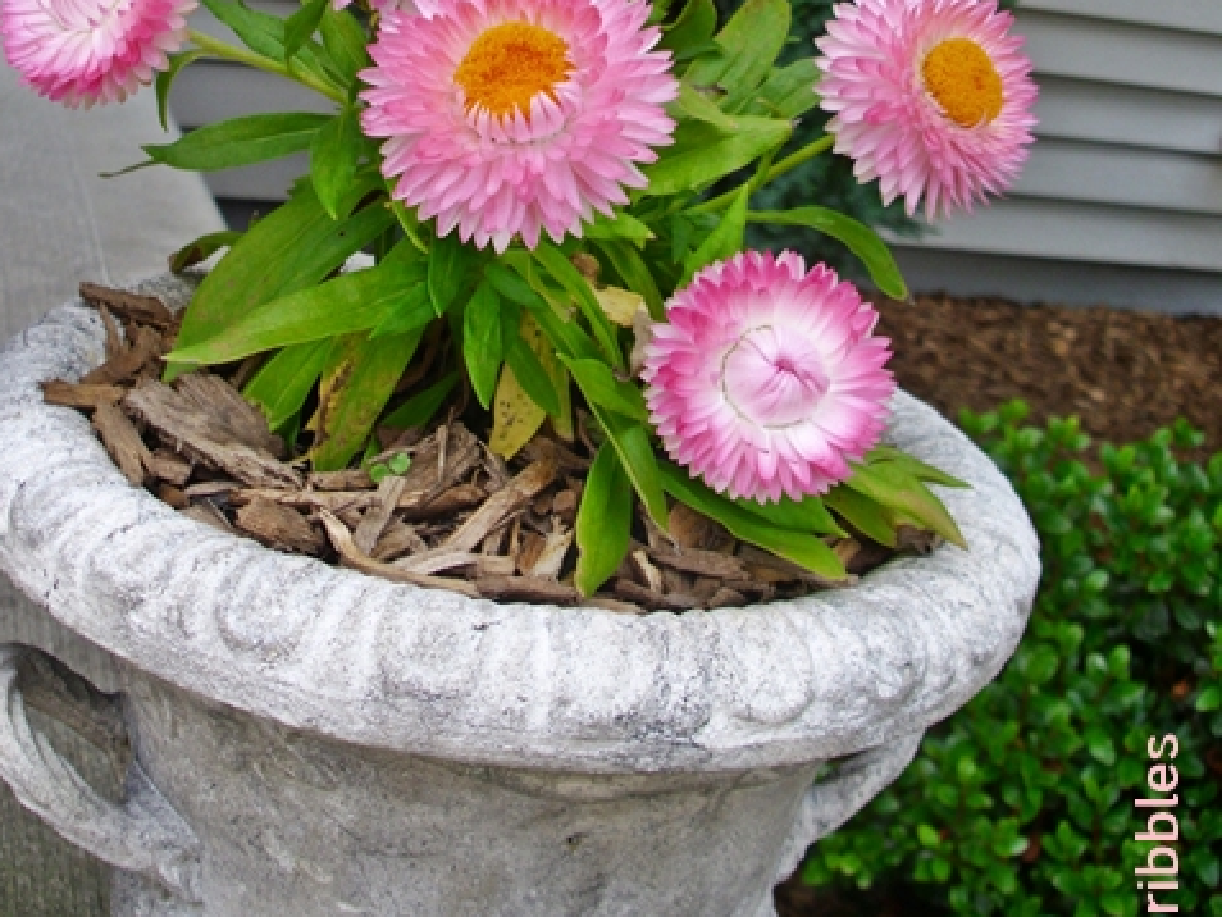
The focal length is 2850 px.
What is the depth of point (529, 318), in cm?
92.4
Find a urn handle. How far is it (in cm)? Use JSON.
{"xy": [62, 782], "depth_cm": 94.2}
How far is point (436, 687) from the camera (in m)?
0.826
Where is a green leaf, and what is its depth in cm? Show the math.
Position in the image: (336, 308)
Endpoints: (172, 357), (423, 280)
Size in pixels = sqrt((423 - 172)**2 + (357 - 280)**2) = 263 px
Physical size ~ 8.3 cm
Distance = focal length * physical size / size in pixels = 2850 * 8.3 / 263 = 89.9 cm
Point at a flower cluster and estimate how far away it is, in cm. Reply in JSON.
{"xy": [570, 98], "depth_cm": 82.0}
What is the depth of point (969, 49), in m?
0.895
